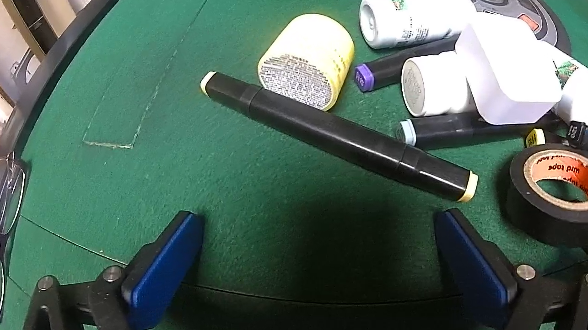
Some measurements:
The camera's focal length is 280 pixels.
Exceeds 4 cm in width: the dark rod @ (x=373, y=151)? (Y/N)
N
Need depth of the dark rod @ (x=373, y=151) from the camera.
11.4 cm
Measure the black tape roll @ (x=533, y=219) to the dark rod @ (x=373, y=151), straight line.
7.3 cm
